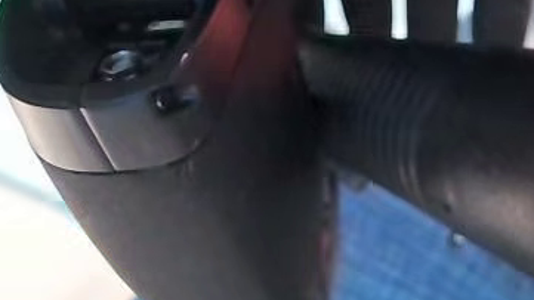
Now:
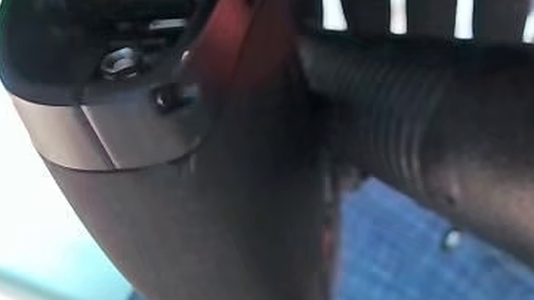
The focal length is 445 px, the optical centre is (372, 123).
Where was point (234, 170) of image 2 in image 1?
on the gripper
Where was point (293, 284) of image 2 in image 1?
on the gripper
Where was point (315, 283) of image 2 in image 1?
on the gripper
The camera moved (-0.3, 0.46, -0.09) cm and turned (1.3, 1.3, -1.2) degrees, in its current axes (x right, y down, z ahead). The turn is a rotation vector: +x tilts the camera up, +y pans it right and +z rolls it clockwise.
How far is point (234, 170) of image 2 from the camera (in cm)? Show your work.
Same point in image 1: it moves with the camera, so can't triangulate
Depth ≈ 6.2 cm
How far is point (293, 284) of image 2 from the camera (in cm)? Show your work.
Same point in image 1: it moves with the camera, so can't triangulate
Depth ≈ 7.7 cm
